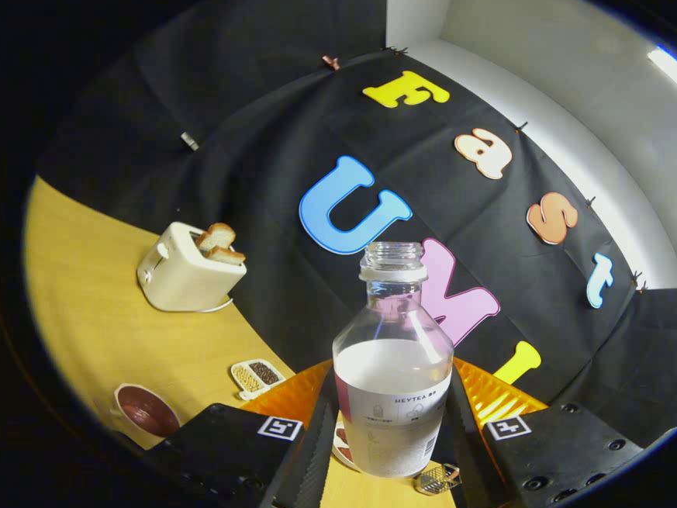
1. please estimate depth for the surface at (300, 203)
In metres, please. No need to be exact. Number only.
0.83
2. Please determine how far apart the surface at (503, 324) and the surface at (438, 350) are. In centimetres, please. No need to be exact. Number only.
76
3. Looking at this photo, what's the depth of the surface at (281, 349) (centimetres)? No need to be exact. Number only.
74
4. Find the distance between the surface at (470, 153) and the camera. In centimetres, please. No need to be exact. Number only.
80
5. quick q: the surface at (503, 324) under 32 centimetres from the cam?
no
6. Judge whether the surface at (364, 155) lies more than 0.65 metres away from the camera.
yes
